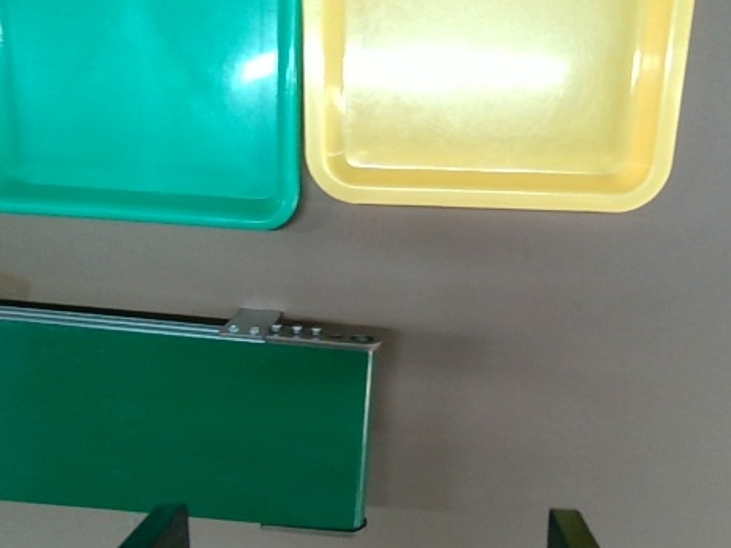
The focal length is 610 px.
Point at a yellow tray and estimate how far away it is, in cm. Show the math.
Pixel: (496, 60)
Opposite edges: (305, 65), (684, 65)
Size in pixels = 684 - 305 = 379 px
Physical size ≈ 26.5 cm
Depth = focal length * physical size / size in pixels = 610 * 26.5 / 379 = 42.7 cm
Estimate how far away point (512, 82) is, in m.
0.452
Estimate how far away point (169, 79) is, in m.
0.454
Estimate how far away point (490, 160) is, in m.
0.468
